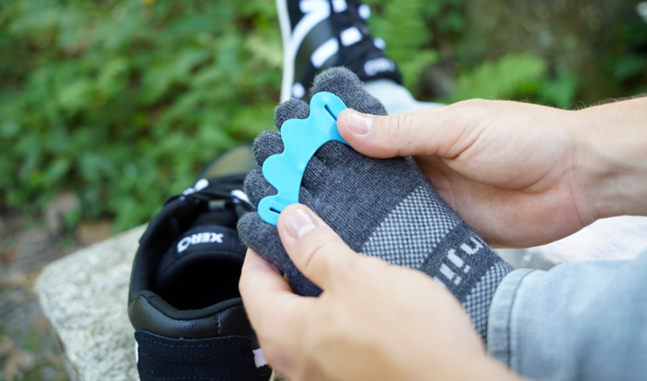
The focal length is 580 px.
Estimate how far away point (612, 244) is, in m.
0.476
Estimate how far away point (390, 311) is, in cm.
28.2
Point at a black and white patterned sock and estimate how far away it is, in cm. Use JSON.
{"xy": [375, 209], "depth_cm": 37.0}
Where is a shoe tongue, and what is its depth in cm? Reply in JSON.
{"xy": [198, 254], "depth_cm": 41.8}
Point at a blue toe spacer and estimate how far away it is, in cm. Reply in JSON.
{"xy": [299, 152], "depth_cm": 38.5}
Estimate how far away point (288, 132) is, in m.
0.386
